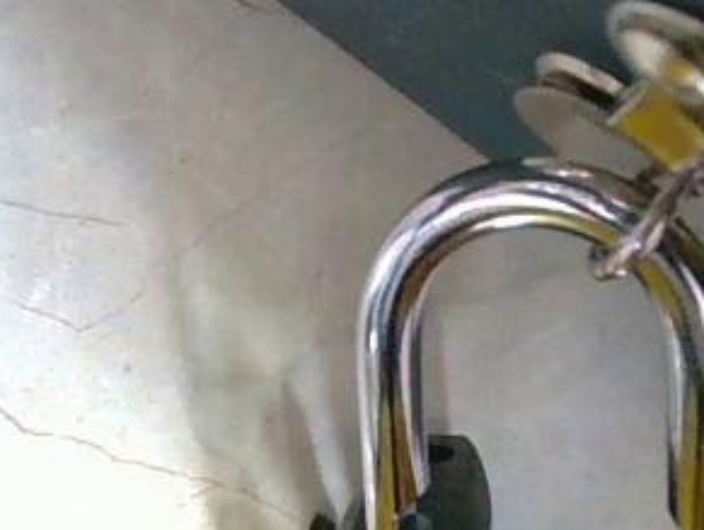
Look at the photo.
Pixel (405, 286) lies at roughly 3 inches from the camera.
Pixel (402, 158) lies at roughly 4 inches from the camera.
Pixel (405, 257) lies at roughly 3 inches from the camera.
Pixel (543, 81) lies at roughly 3 inches from the camera.
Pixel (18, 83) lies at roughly 4 inches from the camera.
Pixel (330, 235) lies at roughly 4 inches from the camera.
